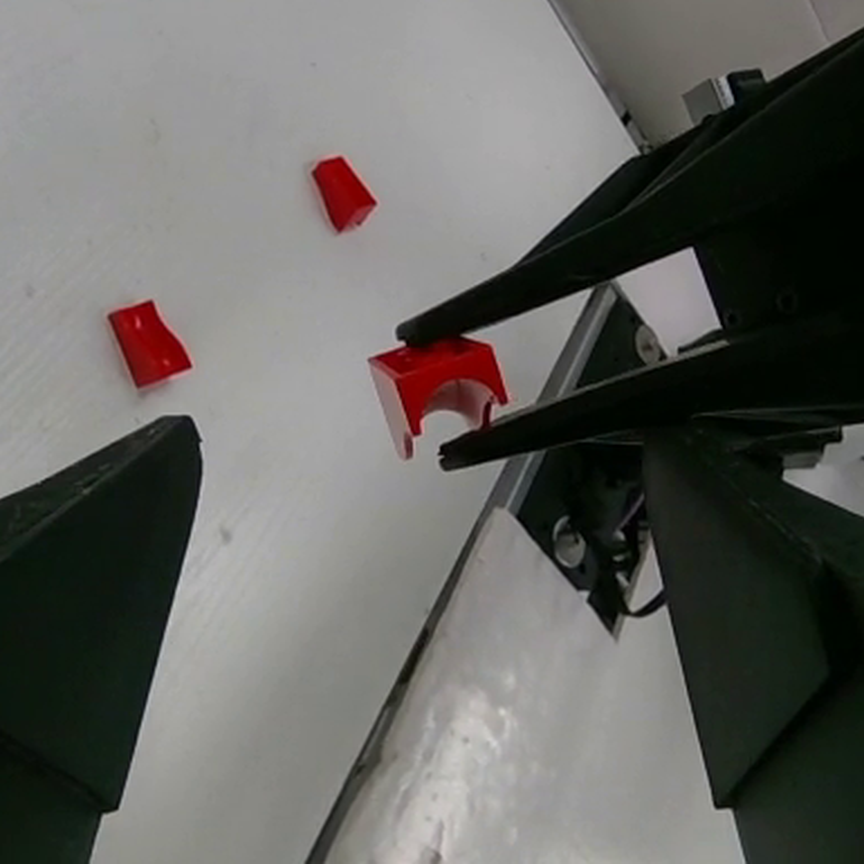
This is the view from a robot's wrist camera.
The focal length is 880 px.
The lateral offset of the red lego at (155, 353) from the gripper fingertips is 4.3 inches left.
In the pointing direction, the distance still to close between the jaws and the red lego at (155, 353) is 5.2 inches.
